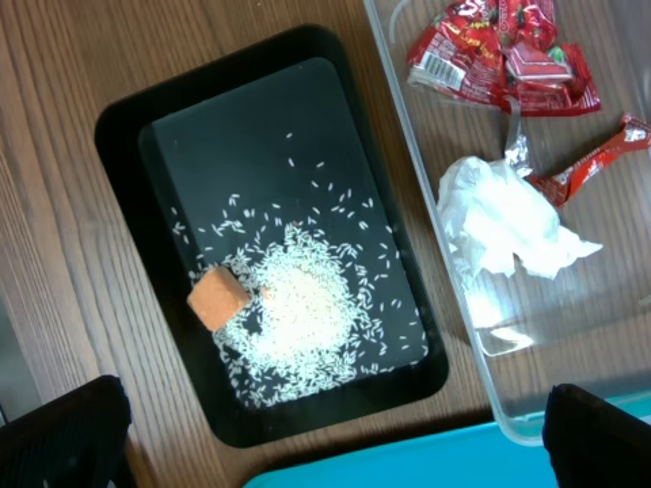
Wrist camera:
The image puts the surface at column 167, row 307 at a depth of 13.1 inches.
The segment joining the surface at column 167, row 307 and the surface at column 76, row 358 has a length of 4.8 inches.
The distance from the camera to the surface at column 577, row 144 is 12.3 inches.
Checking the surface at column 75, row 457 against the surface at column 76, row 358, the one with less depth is the surface at column 75, row 457.
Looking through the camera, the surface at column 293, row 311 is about 13.8 inches away.
